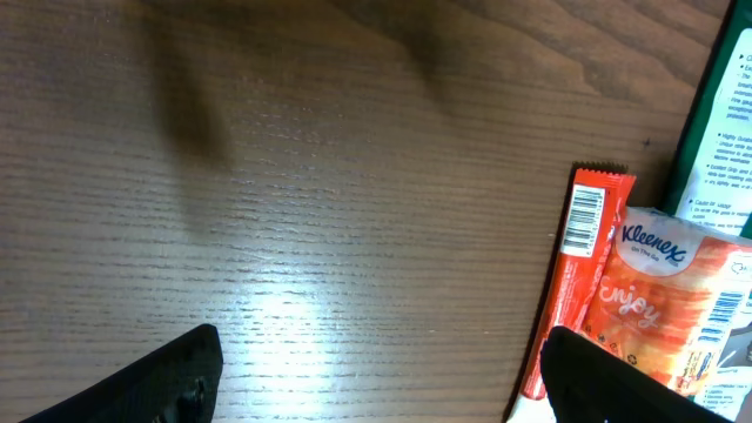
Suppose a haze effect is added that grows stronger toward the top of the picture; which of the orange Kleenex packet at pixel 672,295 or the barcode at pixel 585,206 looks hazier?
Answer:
The barcode
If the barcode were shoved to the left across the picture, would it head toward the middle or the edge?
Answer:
The middle
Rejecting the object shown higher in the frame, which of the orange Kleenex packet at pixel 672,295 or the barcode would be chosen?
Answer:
The orange Kleenex packet
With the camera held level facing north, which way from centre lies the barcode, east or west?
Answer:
East
